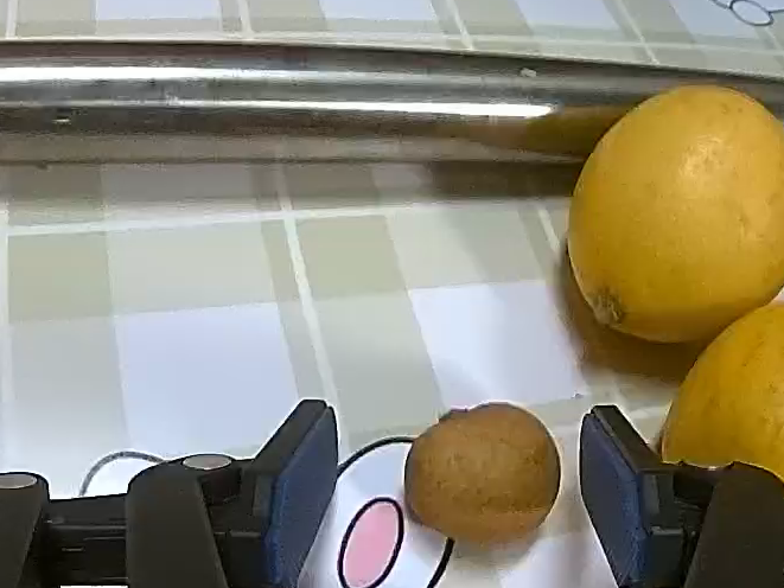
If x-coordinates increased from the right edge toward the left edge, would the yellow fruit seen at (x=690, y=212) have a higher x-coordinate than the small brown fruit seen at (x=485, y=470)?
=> no
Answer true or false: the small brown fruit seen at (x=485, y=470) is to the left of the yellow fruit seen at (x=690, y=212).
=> true
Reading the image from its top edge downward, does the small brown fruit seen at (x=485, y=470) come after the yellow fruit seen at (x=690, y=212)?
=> yes
